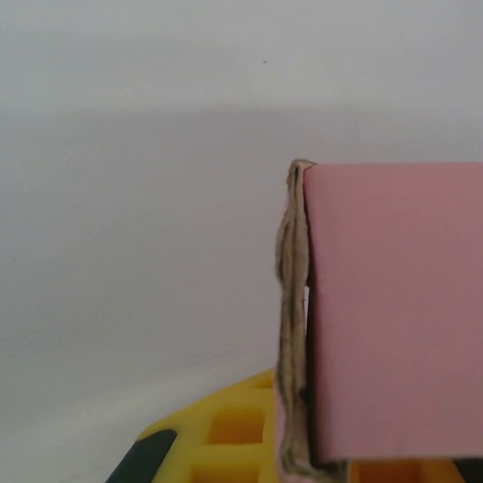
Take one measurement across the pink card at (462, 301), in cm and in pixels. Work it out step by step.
True size: about 4.6 cm
Edge pixels: (460, 163), (466, 455)
Size in the image = sqrt((466 - 460)^2 + (455 - 163)^2) = 292 px
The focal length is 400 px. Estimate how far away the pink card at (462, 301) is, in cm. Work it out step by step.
Depth = focal length * true size / size in the image = 400 * 4.6 / 292 = 6.3 cm
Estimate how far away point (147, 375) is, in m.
0.178
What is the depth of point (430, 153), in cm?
31.3
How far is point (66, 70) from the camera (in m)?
0.222
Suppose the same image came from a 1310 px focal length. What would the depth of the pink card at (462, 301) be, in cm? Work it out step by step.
Depth = focal length * true size / size in the image = 1310 * 4.6 / 292 = 20.6 cm
